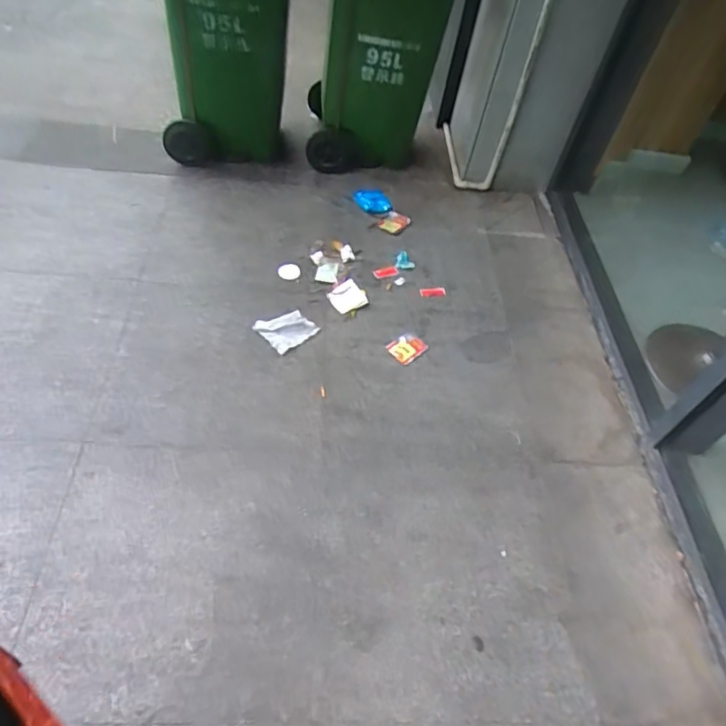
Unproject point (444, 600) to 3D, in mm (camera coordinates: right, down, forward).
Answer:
(181, 523, 1217)

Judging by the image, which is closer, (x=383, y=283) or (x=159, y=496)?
(x=159, y=496)

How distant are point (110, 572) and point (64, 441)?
13.67 inches

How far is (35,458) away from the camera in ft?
4.371

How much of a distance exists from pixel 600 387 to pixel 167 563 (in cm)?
123.5

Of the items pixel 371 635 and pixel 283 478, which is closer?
pixel 371 635

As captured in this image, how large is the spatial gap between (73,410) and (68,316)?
0.373m

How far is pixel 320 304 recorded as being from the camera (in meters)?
1.692

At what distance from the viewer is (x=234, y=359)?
1.552m

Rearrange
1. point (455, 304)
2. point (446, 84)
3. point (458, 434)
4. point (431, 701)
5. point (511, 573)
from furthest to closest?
point (446, 84) > point (455, 304) > point (458, 434) > point (511, 573) > point (431, 701)

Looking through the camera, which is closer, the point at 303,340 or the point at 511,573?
the point at 511,573

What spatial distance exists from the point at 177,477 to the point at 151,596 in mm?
269

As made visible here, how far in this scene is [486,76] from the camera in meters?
1.936

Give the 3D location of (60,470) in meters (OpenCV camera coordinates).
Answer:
(-0.722, 0.258, 1.318)

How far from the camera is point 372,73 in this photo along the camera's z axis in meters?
1.777

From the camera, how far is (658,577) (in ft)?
4.287

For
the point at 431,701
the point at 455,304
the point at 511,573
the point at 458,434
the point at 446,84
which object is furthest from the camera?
the point at 446,84

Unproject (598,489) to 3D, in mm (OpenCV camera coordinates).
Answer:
(605, 325, 1415)

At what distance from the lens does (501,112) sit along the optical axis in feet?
6.398

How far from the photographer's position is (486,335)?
1675 mm

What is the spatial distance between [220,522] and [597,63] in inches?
75.63

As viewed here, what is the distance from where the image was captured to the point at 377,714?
3.546 ft

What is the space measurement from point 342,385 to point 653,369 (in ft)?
3.116
